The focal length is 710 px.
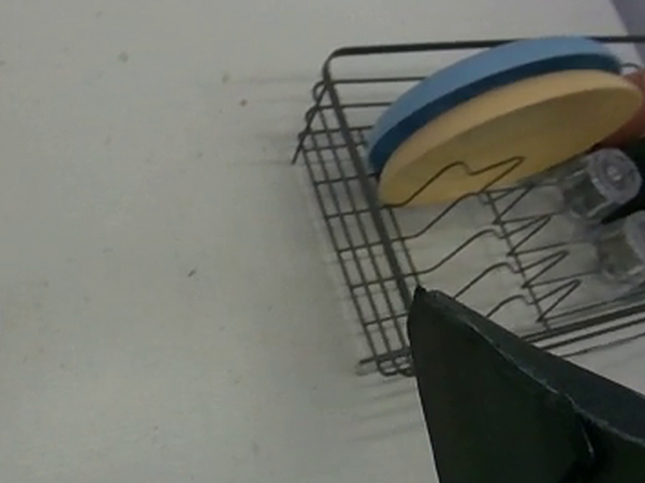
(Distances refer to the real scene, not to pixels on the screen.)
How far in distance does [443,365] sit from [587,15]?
2.783 feet

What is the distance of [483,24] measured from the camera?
0.784m

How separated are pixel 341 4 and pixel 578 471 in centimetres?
67.0

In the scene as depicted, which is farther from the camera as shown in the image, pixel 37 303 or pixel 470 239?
pixel 470 239

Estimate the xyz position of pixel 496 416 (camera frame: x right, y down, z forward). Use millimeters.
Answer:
(25, 26, 109)

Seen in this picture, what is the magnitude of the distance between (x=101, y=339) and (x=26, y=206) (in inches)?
4.35

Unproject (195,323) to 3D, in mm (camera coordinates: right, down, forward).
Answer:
(-93, 60, 512)

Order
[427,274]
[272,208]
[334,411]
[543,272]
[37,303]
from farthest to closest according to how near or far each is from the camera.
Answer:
1. [543,272]
2. [427,274]
3. [272,208]
4. [334,411]
5. [37,303]

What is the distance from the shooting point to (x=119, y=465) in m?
0.452

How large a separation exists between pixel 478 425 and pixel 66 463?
0.390m

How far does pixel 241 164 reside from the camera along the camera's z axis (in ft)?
1.906

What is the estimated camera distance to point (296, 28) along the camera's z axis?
66.5 cm

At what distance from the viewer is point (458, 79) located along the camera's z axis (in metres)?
0.484

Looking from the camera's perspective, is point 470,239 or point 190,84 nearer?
point 190,84

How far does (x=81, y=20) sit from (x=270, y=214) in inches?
8.87

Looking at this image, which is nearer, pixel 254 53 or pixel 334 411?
pixel 334 411

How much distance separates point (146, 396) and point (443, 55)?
18.17 inches

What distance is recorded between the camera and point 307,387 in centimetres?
53.2

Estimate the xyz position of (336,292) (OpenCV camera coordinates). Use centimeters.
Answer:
(1.0, 4.0, 57.4)

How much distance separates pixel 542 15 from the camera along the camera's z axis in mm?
836

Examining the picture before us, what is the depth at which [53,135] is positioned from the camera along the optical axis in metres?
0.517

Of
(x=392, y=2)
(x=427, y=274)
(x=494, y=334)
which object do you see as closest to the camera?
(x=494, y=334)

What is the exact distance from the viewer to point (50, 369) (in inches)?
17.91
